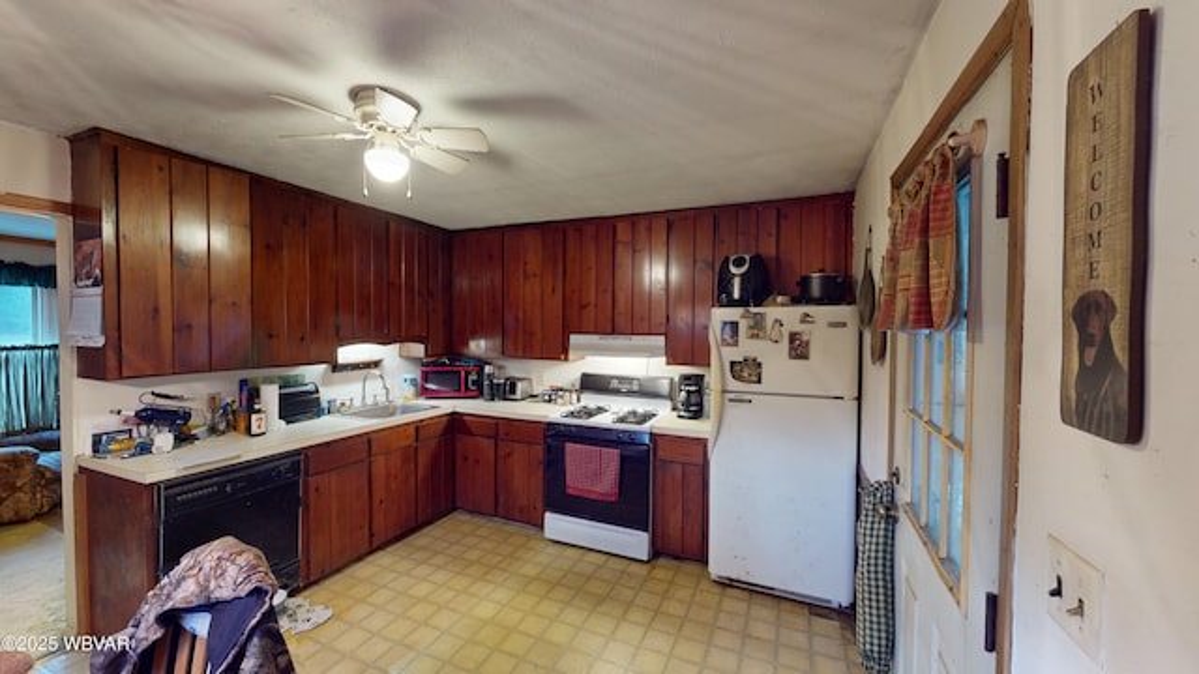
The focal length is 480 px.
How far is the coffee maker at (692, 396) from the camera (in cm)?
324.8
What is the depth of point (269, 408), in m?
2.843
